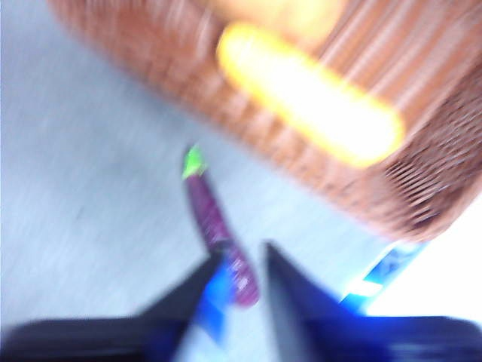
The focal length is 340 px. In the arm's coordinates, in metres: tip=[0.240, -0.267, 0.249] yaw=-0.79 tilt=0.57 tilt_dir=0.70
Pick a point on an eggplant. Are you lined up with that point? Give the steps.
Eggplant: pixel (208, 215)
Where the gripper would land: (237, 252)
Error right in the picture ≈ -0.028 m
Error up in the picture ≈ 0.035 m
Picture right, in the arm's axes = (cos(yaw), sin(yaw)) = (cos(-0.79), sin(-0.79)) = (0.704, -0.710)
Picture up, in the arm's axes = (-sin(yaw), cos(yaw)) = (0.710, 0.704)
Move = error right * picture right + error up * picture up = -0.028 * (0.704, -0.710) + 0.035 * (0.710, 0.704) = (0.005, 0.045) m
Goal = tip + move = (0.240, -0.267) + (0.005, 0.045) = (0.245, -0.222) m
Length of the move = sqrt(0.005^2 + 0.045^2) = 0.045 m
Lined up (within 0.02 m)? 0.045 >= 0.02, so no
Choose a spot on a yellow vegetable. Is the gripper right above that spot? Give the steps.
Yellow vegetable: pixel (350, 124)
Where the gripper would land: (237, 252)
Error right in the picture ≈ 0.085 m
Error up in the picture ≈ 0.094 m
Picture right, in the arm's axes = (cos(yaw), sin(yaw)) = (cos(-0.79), sin(-0.79)) = (0.704, -0.710)
Picture up, in the arm's axes = (-sin(yaw), cos(yaw)) = (0.710, 0.704)
Move = error right * picture right + error up * picture up = 0.085 * (0.704, -0.710) + 0.094 * (0.710, 0.704) = (0.127, 0.006) m
Goal = tip + move = (0.240, -0.267) + (0.127, 0.006) = (0.367, -0.261) m
Length of the move = sqrt(0.127^2 + 0.006^2) = 0.127 m
Lined up (within 0.02 m)? 0.127 >= 0.02, so no
